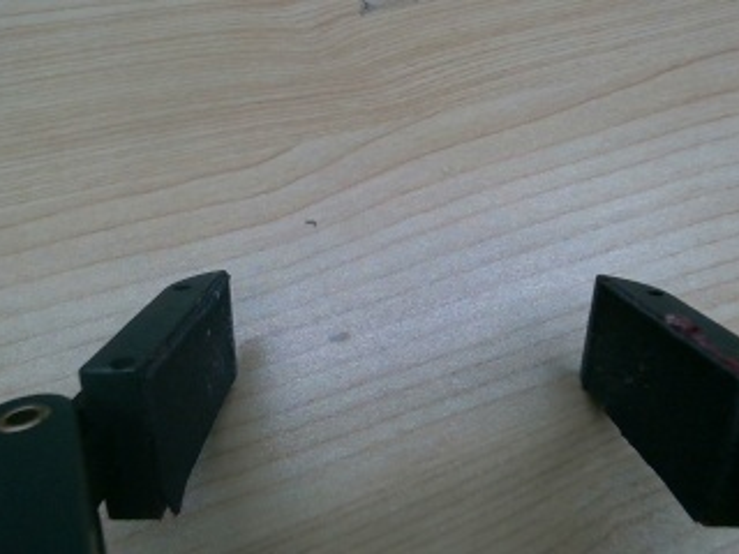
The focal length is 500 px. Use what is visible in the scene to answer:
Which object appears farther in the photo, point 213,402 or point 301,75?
point 301,75

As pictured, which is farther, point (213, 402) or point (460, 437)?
point (460, 437)

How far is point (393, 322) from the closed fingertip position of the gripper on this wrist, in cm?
0.5

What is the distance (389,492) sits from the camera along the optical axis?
99mm

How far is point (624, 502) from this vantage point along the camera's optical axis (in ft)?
0.33

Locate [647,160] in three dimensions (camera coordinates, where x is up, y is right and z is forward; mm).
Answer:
(32, 76, 139)

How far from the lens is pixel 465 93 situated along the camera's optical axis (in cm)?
14.9

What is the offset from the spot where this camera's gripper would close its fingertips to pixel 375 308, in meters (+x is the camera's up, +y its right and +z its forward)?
(-0.001, -0.007, 0.004)

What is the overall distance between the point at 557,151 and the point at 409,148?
41 millimetres

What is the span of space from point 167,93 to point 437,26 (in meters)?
0.09

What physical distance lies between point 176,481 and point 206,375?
1.7 centimetres

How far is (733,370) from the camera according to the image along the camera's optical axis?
0.06 metres

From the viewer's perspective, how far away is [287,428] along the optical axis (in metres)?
0.10

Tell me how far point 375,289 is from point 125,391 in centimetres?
6.7

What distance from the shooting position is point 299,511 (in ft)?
0.32

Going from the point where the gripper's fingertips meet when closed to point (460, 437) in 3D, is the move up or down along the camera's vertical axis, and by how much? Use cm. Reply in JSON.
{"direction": "down", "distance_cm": 2.7}

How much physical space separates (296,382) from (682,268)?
0.10 meters

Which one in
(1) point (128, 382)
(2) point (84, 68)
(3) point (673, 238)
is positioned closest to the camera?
(1) point (128, 382)

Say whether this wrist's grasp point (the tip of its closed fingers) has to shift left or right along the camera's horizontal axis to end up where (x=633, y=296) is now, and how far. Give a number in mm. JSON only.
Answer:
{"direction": "right", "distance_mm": 35}

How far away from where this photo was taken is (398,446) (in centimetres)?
10.3

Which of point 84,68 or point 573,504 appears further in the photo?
point 84,68

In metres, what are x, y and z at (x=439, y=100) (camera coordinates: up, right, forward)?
(0.052, 0.021, 0.147)

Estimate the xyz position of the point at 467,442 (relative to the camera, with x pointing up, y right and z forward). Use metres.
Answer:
(-0.034, 0.020, 0.104)

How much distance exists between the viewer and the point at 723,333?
0.07m

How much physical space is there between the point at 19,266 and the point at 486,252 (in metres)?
0.11

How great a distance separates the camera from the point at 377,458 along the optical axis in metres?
0.10

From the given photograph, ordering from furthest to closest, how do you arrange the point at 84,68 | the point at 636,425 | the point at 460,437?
1. the point at 84,68
2. the point at 460,437
3. the point at 636,425
